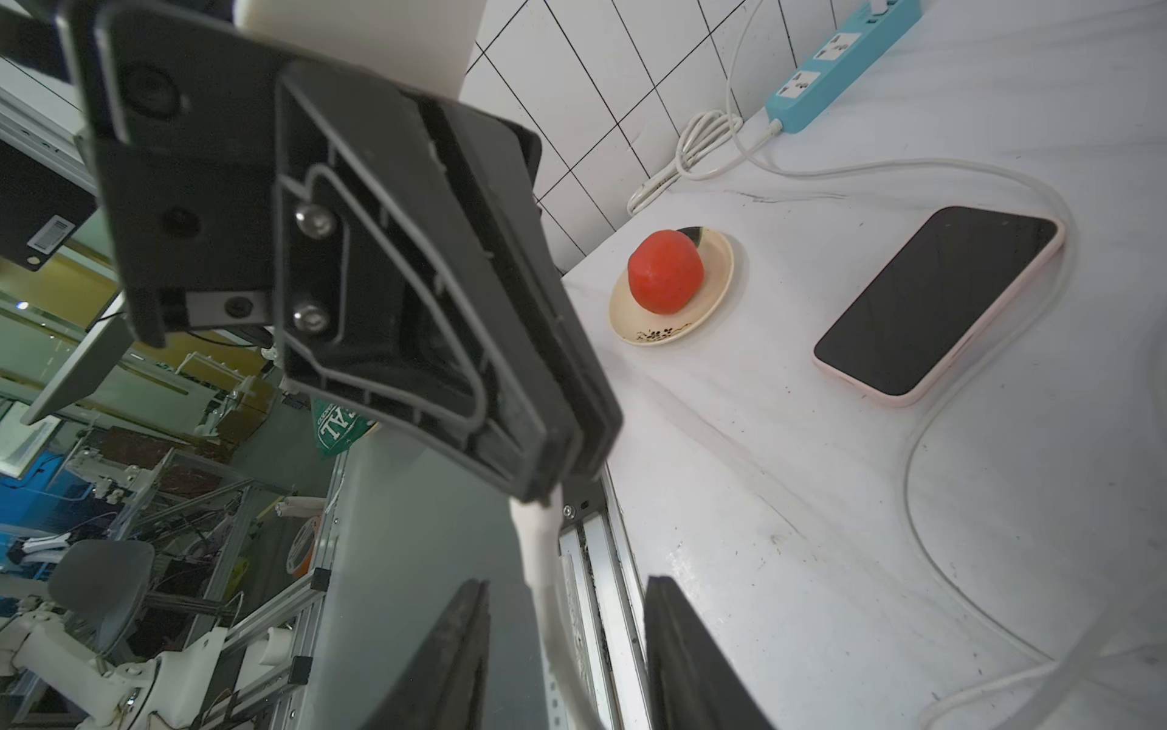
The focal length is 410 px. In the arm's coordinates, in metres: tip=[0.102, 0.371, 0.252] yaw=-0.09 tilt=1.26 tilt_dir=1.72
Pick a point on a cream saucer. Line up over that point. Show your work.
Cream saucer: at (716, 296)
Spot straight below the gripper: (819, 694)
Gap right in the picture ≈ 0.018 m (as if seen from straight overhead; perspective puts the point's pixel left of the landing spot)
Gap up in the picture ≈ 0.298 m
Picture right, in the arm's axes = (cos(yaw), sin(yaw)) = (cos(-0.09), sin(-0.09)) = (0.996, -0.090)
Picture up, in the arm's axes = (-sin(yaw), cos(yaw)) = (0.090, 0.996)
Move = gap right × picture right + gap up × picture up = 0.018 × (0.996, -0.090) + 0.298 × (0.090, 0.996) = (0.045, 0.295) m
New position = tip + move = (0.102, 0.371) + (0.045, 0.295) = (0.147, 0.666) m
Length of the move = √(0.045² + 0.295²) = 0.298 m
Lined up before moving (within 0.02 m)? 0.298 ≥ 0.02, so no
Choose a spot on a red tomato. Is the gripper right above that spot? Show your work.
Red tomato: at (667, 272)
Spot straight below the gripper: (819, 694)
Gap right in the picture ≈ -0.013 m
Gap up in the picture ≈ 0.314 m
Picture right, in the arm's axes = (cos(yaw), sin(yaw)) = (cos(-0.09), sin(-0.09)) = (0.996, -0.090)
Picture up, in the arm's axes = (-sin(yaw), cos(yaw)) = (0.090, 0.996)
Move = gap right × picture right + gap up × picture up = -0.013 × (0.996, -0.090) + 0.314 × (0.090, 0.996) = (0.015, 0.314) m
New position = tip + move = (0.102, 0.371) + (0.015, 0.314) = (0.117, 0.685) m
Length of the move = √(0.015² + 0.314²) = 0.314 m
Lined up (within 0.02 m)? 0.314 ≥ 0.02, so no
